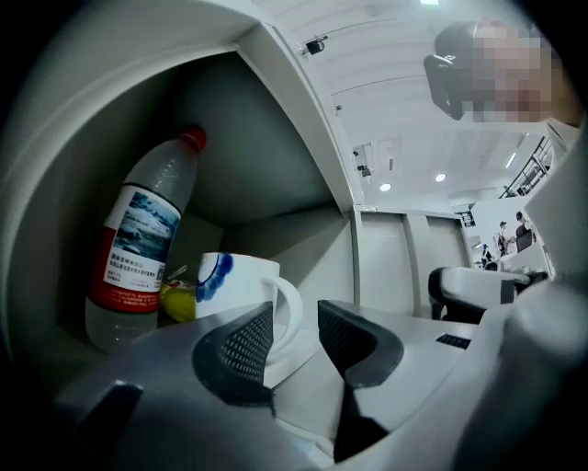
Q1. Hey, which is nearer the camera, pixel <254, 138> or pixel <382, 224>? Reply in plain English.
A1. Pixel <254, 138>, it seems.

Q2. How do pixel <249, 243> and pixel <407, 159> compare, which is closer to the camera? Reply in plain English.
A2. Pretty sure it's pixel <249, 243>.

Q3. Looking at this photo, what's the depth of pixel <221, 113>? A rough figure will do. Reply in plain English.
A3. 11 cm or so.

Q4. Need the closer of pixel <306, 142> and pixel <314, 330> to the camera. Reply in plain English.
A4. Pixel <306, 142>.

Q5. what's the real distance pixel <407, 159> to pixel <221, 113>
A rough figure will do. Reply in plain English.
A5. Close to 597 cm.

